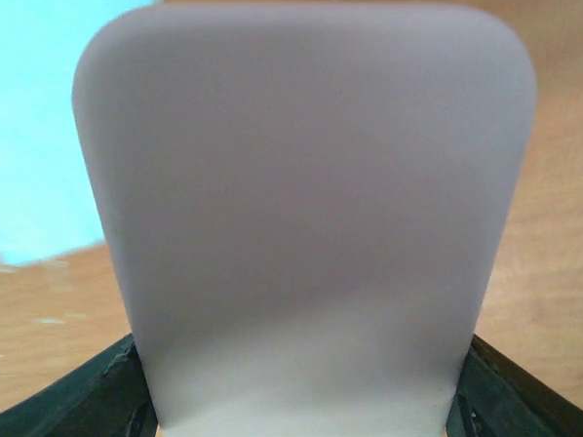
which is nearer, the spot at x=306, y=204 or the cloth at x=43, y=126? I'd say the spot at x=306, y=204.
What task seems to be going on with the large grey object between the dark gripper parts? Holding or gripping it
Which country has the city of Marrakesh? Morocco
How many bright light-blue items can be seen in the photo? One
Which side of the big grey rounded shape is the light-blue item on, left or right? Left
